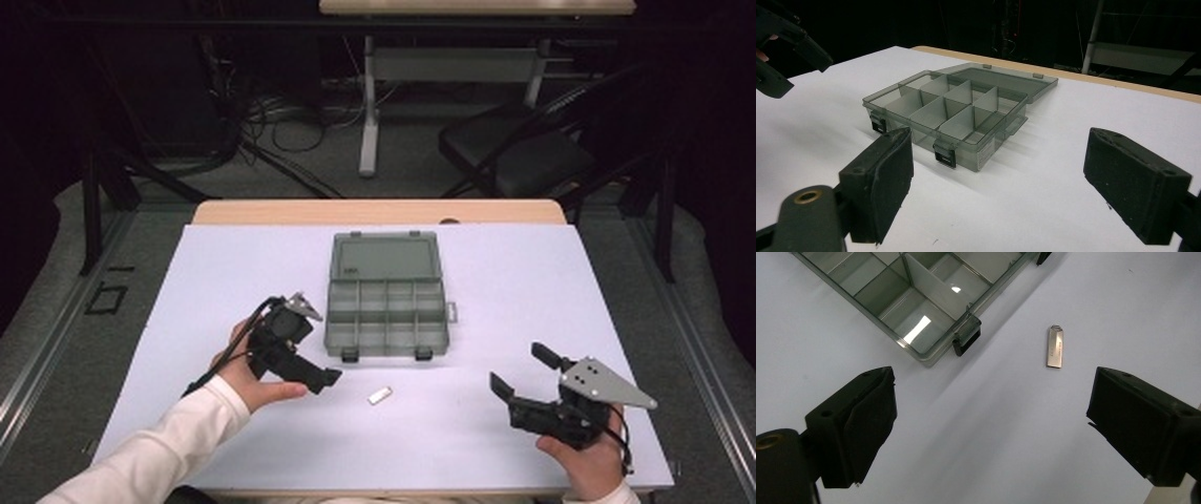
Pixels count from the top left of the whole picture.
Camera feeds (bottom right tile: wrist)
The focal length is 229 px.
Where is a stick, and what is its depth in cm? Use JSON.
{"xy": [1054, 347], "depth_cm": 19.9}
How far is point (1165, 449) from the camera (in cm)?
6.4
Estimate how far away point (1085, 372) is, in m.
0.199
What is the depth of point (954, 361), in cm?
19.0
